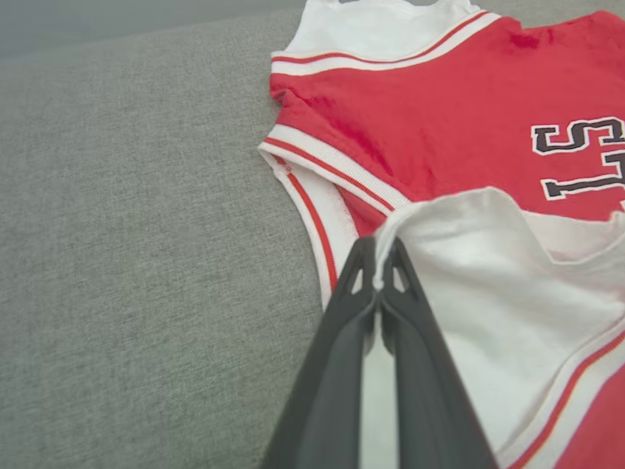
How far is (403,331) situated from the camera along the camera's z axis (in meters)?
0.07

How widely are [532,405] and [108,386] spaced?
0.536 feet

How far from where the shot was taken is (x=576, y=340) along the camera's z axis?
13.3 cm

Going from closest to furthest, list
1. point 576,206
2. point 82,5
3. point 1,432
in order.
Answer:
point 1,432 < point 576,206 < point 82,5

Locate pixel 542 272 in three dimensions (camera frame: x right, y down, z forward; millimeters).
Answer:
(85, 14, 123)

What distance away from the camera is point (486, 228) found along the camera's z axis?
0.12 m

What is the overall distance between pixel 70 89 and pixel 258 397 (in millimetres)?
218

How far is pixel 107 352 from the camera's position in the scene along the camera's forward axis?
15.5 cm

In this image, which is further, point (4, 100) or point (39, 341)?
point (4, 100)

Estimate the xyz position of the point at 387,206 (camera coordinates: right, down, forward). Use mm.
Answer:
(36, -13, 169)

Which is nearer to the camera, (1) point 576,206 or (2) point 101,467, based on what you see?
(2) point 101,467

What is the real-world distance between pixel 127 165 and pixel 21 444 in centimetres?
12.6

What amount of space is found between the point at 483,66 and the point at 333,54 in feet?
0.32

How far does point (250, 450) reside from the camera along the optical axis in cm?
13.7

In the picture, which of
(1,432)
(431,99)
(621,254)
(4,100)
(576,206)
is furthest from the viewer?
(4,100)

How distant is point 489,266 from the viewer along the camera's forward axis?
0.12 meters

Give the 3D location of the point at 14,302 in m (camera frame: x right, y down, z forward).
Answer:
(-0.126, 0.029, 0.168)

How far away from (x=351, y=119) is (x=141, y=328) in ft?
0.46

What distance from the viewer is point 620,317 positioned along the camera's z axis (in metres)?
0.13

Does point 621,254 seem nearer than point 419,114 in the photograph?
Yes

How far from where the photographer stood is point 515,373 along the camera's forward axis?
0.13 m

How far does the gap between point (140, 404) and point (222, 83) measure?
17.8 cm

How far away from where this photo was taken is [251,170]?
0.19 m
